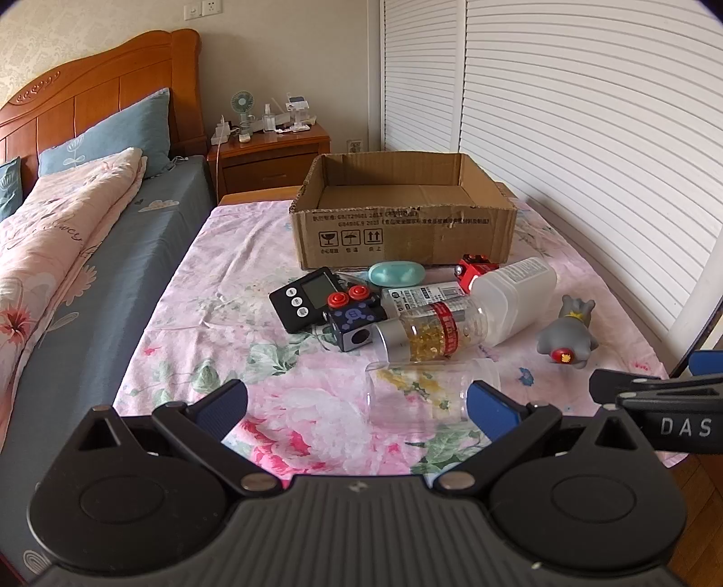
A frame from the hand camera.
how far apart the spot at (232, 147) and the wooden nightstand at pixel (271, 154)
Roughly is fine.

6 inches

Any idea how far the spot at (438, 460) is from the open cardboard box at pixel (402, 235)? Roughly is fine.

9 inches

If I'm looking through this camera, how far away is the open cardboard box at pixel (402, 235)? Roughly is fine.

14 inches

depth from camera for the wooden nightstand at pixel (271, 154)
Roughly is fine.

45 inches

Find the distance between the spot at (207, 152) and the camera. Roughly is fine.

48 inches

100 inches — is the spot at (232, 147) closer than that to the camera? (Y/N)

Y

